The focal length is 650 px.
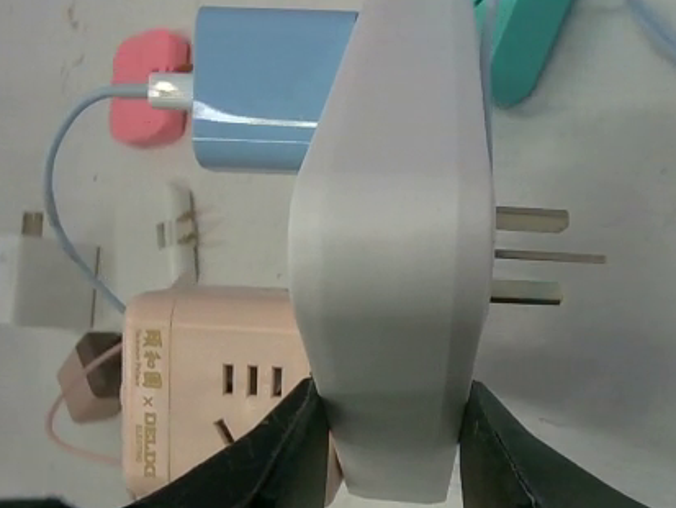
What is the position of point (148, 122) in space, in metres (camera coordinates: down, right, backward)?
(-0.076, -0.110, -0.398)

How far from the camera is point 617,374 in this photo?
226mm

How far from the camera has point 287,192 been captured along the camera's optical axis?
1.122 feet

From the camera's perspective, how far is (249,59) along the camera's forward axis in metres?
0.171

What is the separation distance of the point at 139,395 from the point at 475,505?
9.2 cm

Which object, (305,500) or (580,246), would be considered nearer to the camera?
(305,500)

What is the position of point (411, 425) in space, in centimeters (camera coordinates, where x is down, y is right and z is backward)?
(3.6, 1.5, -13.1)

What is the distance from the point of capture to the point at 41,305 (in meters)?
0.413

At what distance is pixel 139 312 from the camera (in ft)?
0.555

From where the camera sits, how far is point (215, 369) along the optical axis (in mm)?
164

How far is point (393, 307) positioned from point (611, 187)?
0.566 feet

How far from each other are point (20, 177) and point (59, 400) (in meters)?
0.179

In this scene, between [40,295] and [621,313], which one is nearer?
[621,313]

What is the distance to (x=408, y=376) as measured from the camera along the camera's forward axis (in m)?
0.112

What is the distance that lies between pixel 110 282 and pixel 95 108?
0.122 metres

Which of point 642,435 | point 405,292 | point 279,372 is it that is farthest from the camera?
point 642,435

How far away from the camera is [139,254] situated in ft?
1.278

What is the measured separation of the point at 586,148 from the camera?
245 mm

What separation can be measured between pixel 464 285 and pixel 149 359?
0.102 m

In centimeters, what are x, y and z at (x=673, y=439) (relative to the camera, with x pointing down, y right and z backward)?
(6.5, 11.8, -21.0)

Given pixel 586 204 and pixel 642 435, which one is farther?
pixel 586 204

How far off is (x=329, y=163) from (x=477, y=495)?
0.215ft

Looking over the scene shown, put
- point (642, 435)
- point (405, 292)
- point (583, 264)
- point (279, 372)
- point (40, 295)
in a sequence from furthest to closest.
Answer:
point (40, 295), point (583, 264), point (642, 435), point (279, 372), point (405, 292)
